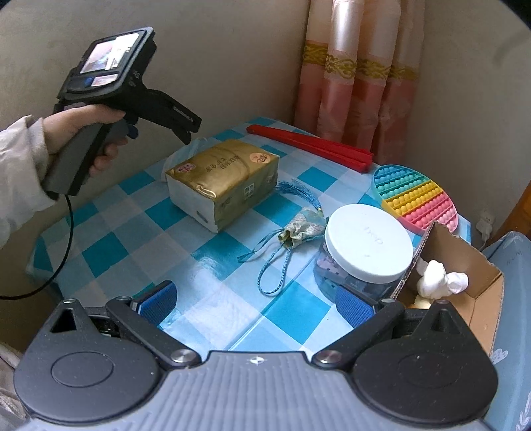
Would a stick that only spans the distance from the camera to the rainbow bubble toy be long enough to touch the white-lidded jar from the camera? yes
If I push the rainbow bubble toy from its right side, will it move toward the centre or away from the centre of the photo? toward the centre
A robot must accept the correct claim about distance to the camera. Which does it accept: the white-lidded jar is nearer or the rainbow bubble toy is nearer? the white-lidded jar is nearer
Measuring how far the rainbow bubble toy is from the tissue pack, with the tape's end hooked on the rainbow bubble toy, which way does the tape run across the photo: right or left? left
If this photo were printed on thin paper and viewed through the back against a light, would the tissue pack appear to the right or left of the white plush? right
